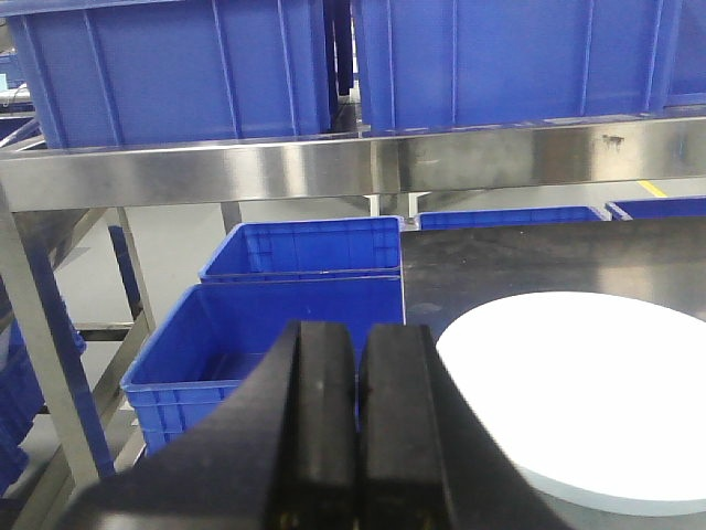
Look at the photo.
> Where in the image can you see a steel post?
(44, 364)
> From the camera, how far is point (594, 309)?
Roughly 37.6 cm.
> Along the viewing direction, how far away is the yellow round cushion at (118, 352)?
No yellow round cushion visible.
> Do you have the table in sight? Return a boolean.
True
